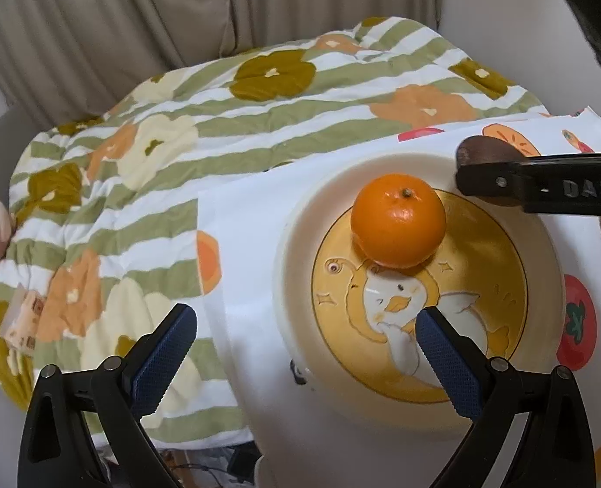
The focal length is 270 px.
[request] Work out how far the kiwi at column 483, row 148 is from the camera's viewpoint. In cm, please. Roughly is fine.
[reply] I'd say 13 centimeters.
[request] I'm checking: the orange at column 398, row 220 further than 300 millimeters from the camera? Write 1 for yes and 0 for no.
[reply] 0
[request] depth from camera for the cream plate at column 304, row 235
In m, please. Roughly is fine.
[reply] It's roughly 0.17 meters from the lens.
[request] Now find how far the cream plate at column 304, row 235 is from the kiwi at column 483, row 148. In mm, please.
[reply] Somewhere around 132 millimeters.
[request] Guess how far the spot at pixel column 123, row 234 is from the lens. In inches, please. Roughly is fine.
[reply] The spot at pixel column 123, row 234 sits about 20 inches away.
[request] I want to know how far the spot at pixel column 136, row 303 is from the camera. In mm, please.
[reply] Around 409 millimeters.
